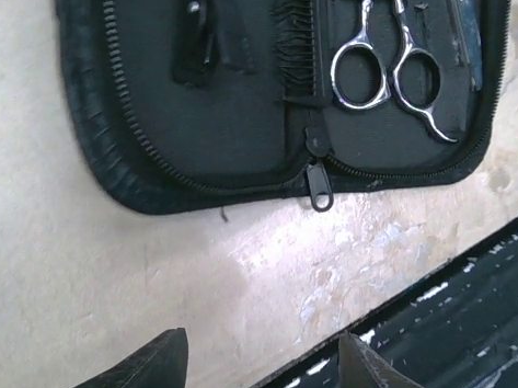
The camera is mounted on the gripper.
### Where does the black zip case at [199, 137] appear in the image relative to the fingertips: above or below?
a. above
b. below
a

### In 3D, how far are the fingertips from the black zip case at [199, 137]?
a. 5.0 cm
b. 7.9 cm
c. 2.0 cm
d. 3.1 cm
b

